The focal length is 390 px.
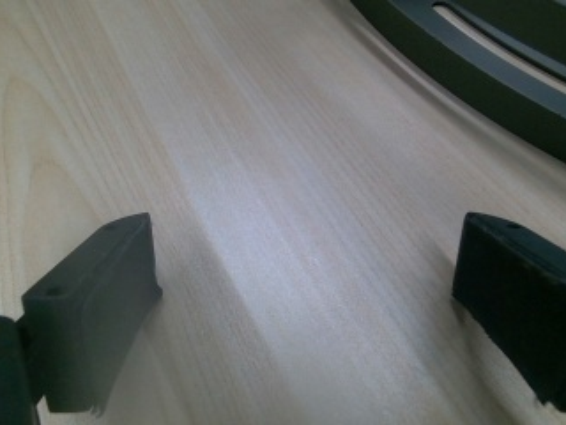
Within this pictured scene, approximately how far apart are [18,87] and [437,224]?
0.153 meters

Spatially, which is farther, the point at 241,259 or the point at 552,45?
the point at 552,45

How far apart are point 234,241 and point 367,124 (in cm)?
6.1

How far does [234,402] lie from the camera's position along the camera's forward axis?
0.090 metres

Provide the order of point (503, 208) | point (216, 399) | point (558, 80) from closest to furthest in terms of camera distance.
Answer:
point (216, 399)
point (503, 208)
point (558, 80)

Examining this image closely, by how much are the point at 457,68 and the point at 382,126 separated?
3.5 cm

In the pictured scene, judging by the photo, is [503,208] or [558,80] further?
[558,80]

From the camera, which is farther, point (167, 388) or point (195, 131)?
point (195, 131)

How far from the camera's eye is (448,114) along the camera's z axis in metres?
0.134

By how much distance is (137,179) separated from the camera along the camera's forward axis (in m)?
0.120

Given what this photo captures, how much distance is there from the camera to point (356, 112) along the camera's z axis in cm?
13.4

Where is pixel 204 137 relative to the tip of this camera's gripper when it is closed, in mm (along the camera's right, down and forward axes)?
(-32, -32, 16)

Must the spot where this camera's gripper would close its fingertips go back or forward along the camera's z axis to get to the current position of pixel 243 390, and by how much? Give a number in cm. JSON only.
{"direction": "back", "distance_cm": 2.1}

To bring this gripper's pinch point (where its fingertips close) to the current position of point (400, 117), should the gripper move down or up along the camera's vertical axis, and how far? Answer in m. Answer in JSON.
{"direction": "up", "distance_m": 0.039}

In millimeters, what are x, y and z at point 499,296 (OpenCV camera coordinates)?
(42, 16, 76)

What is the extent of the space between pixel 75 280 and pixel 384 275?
0.250 feet

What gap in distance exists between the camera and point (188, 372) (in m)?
0.094

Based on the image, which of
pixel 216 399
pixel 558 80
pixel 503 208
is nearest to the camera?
pixel 216 399

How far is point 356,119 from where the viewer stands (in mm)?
132

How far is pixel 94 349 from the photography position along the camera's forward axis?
6.2cm

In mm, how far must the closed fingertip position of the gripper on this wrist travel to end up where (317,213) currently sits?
8

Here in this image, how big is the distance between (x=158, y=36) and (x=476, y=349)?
0.154m

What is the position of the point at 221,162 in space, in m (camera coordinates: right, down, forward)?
(-0.020, -0.016, 0.124)

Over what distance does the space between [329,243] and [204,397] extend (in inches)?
2.03

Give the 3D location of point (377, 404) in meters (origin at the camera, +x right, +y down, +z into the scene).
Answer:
(0.022, 0.045, 0.091)

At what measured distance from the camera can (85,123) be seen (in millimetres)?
131

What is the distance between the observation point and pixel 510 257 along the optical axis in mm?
73
